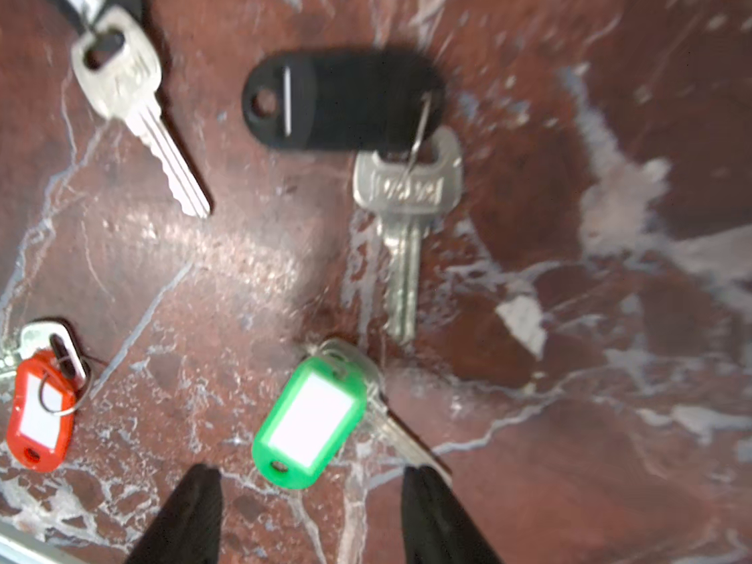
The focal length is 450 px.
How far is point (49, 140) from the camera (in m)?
0.131
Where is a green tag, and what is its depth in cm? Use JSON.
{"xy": [317, 413], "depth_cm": 11.8}
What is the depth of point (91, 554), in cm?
17.3
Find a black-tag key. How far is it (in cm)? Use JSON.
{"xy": [348, 98], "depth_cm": 10.6}
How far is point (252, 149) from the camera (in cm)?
11.9
